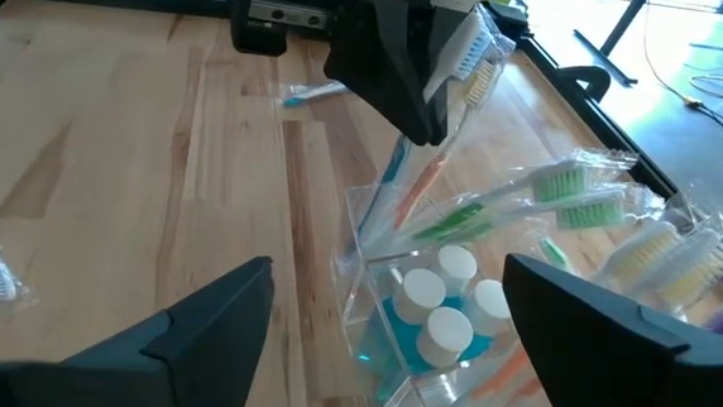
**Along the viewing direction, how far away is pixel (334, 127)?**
Approx. 44.0 cm.

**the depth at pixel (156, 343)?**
Approx. 6.2 cm.

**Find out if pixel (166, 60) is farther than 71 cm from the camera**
No.

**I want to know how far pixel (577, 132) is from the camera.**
Approx. 53.6 cm.

